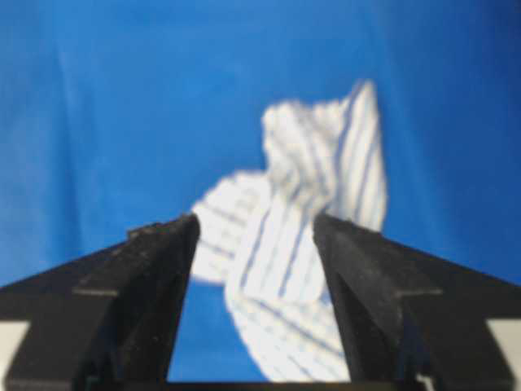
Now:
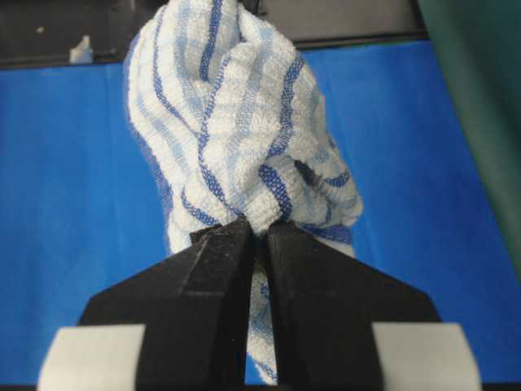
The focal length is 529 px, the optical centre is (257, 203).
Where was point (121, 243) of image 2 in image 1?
[80, 109]
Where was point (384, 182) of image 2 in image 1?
[421, 27]
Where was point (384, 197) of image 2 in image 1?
[421, 47]
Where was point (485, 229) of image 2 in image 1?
out of view
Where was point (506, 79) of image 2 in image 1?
out of view
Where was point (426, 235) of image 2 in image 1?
[474, 94]
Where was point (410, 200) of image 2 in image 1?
[455, 51]
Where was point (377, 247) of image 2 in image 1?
[411, 110]
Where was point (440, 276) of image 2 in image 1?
[492, 146]
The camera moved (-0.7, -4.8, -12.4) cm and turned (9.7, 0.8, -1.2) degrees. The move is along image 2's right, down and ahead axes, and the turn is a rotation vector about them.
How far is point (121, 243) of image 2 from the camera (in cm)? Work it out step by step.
Same point in image 1: (80, 109)
Lens distortion: small
Without the rotation = (80, 109) rotated by (-9.7, -0.8, 1.2) degrees = (76, 196)
Parallax in y = 196 - 243 = -47 px
Pixels from centre = 196 - 203 = -7 px
Depth = (focal length · move down - pixels from centre · move ahead) / parallax = (529 · (-4.8) - (-7) · (-12.4)) / (-47) = (-2539.2 - 86.8) / (-47) = -2626 / (-47) = 55.9 cm
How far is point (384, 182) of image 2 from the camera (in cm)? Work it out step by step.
Same point in image 1: (421, 27)
Lens distortion: small
Without the rotation = (421, 27) rotated by (-9.7, -0.8, 1.2) degrees = (409, 126)
Parallax in y = 126 - 182 = -56 px
Pixels from centre = 126 - 203 = -77 px
Depth = (focal length · move down - pixels from centre · move ahead) / parallax = (529 · (-4.8) - (-77) · (-12.4)) / (-56) = (-2539.2 - 954.8) / (-56) = -3494 / (-56) = 62.4 cm
